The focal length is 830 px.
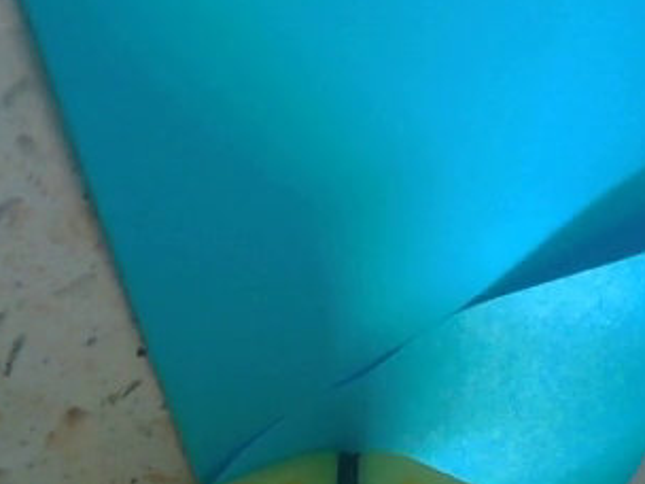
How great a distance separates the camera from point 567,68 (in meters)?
0.087

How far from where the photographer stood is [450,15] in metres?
0.076

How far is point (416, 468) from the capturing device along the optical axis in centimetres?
8.6

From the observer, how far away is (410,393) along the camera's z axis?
0.093m

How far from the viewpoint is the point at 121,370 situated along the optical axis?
0.074 metres

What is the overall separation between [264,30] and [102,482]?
44 mm

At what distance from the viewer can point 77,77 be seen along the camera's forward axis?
6.2cm

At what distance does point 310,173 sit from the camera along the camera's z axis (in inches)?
2.94

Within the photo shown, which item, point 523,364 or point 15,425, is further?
point 523,364

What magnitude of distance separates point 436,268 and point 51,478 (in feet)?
0.140

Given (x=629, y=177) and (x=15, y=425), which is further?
(x=629, y=177)

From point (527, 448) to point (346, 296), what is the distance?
0.041 m

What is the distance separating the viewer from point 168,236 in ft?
0.232

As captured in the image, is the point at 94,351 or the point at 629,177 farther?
the point at 629,177

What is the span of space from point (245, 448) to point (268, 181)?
0.029 m

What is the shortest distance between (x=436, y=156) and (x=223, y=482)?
0.129 ft

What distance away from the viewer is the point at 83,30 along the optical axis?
0.198 ft

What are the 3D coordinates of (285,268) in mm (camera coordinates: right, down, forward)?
(-3, 2, 78)

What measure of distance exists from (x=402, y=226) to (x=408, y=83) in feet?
0.048

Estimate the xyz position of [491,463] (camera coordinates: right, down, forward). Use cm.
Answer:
(2.1, 2.8, 10.5)

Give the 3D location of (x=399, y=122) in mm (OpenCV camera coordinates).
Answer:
(7, -11, 78)
